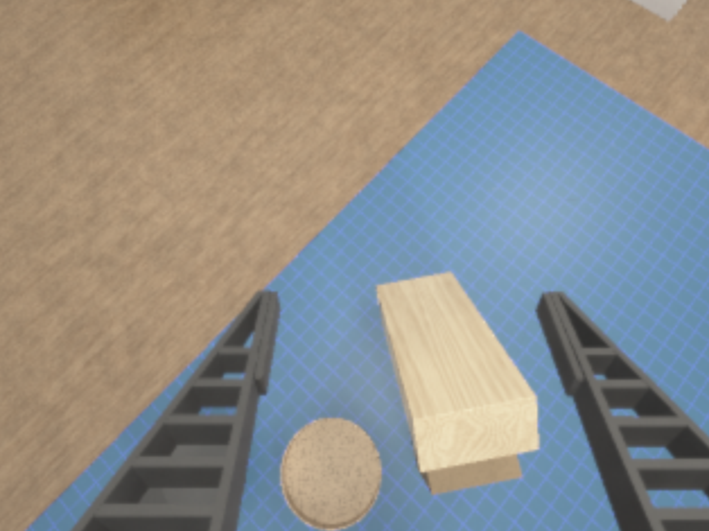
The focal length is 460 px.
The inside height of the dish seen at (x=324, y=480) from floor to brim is 1.5 cm.
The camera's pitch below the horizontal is 74°.
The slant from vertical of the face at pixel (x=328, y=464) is 90°.
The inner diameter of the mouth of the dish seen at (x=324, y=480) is 10.1 cm.
